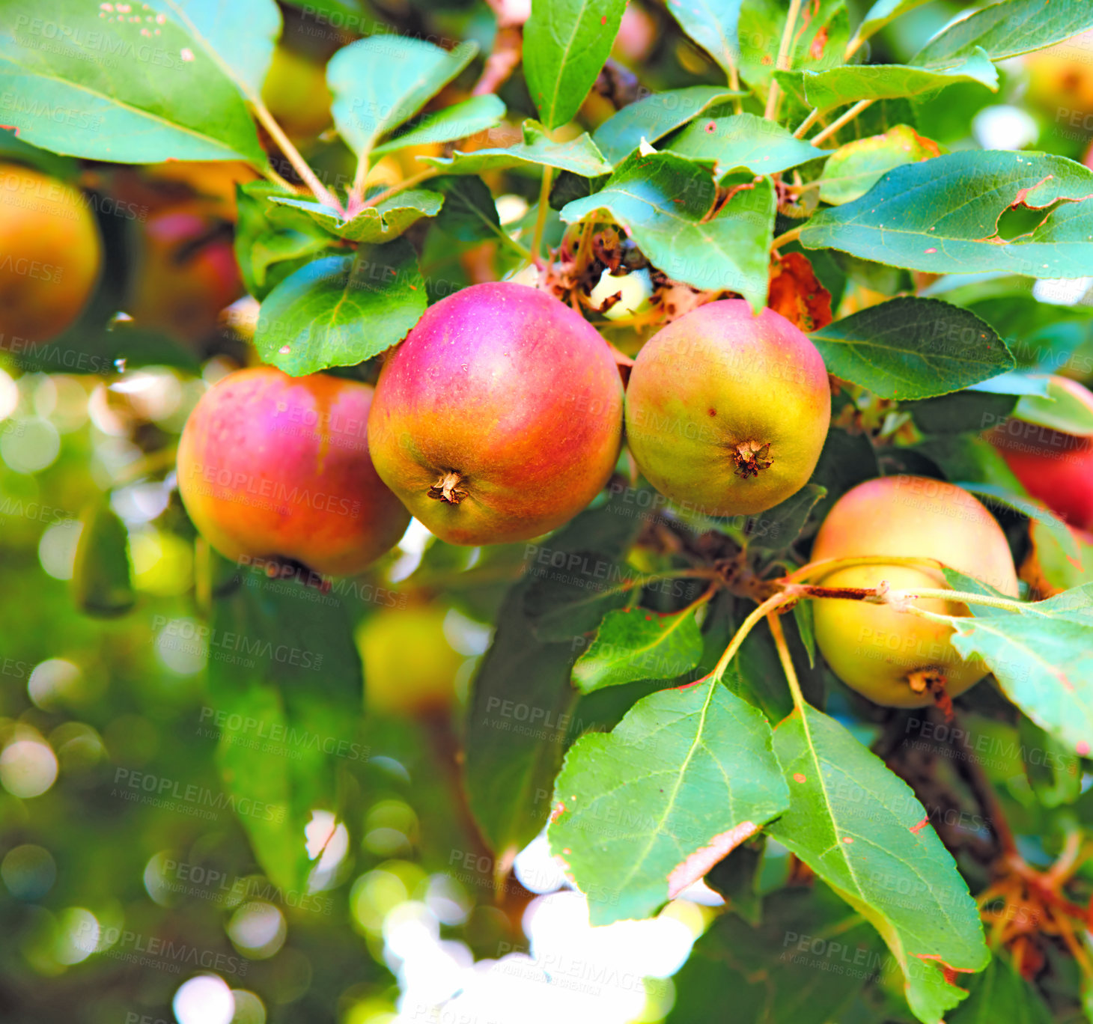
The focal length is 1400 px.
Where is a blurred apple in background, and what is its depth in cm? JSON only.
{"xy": [183, 272], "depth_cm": 51.5}
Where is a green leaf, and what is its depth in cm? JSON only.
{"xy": [529, 693], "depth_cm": 43.2}
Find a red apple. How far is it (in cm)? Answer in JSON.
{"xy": [498, 415], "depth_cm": 30.7}
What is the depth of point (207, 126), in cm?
36.9
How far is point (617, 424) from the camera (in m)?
0.328
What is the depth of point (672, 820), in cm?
28.7
